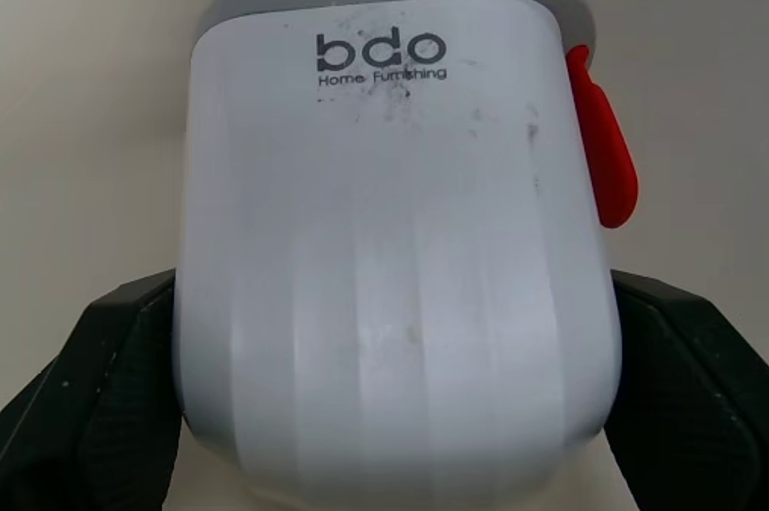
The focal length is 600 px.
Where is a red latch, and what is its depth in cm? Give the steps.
Pixel: (609, 157)
Edges: (585, 46), (623, 222)
Span in pixels = sqrt((623 - 585)^2 + (222 - 46)^2) = 180 px
Real span ≈ 3.0 cm
Depth = focal length * real span / span in pixels = 600 * 3.0 / 180 = 10.0 cm
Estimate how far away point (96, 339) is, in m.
0.069
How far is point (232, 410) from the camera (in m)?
0.071
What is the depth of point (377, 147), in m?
0.080
